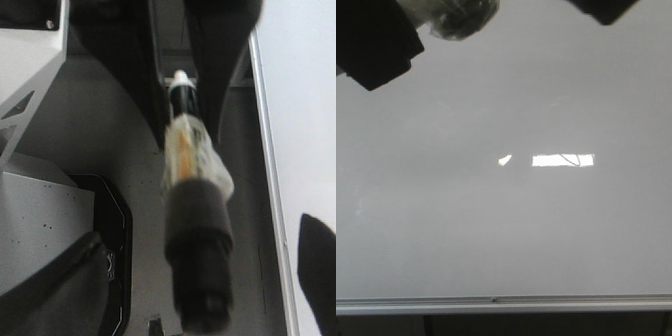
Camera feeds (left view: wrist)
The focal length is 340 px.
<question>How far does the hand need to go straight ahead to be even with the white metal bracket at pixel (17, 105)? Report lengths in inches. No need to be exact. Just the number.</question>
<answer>13</answer>
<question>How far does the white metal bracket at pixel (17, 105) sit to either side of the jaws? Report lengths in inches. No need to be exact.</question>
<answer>left 9</answer>
